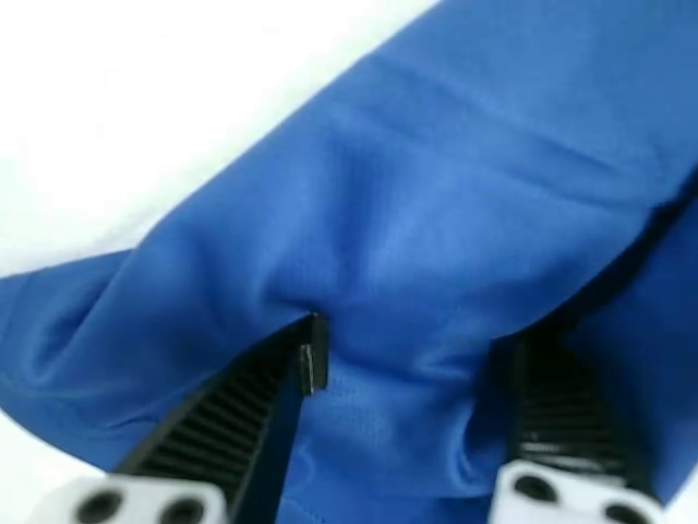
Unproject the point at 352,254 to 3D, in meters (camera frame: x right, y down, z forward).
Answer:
(0.003, 0.000, 0.101)

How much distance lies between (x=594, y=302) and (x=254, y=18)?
87 millimetres

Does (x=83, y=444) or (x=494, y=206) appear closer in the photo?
(x=494, y=206)

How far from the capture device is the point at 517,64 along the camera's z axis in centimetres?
8.3

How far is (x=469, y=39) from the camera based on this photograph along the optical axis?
80mm

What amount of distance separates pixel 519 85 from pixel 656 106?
25 millimetres

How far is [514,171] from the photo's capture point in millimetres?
92

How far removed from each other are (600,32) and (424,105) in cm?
2.9

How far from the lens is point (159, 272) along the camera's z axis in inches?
4.03

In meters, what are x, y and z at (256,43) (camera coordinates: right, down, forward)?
(-0.014, -0.038, 0.089)

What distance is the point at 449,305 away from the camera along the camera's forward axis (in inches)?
4.14

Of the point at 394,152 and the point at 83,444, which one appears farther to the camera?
the point at 83,444

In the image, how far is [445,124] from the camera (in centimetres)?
8.9

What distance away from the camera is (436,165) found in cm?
9.1

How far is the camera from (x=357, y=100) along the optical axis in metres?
0.088

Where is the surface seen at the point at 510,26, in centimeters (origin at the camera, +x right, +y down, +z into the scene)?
(2.8, -3.6, 7.9)

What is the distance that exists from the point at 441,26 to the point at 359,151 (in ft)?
0.081

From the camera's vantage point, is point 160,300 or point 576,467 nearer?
point 576,467

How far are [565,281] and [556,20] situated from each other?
5.0cm

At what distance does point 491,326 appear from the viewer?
0.109m
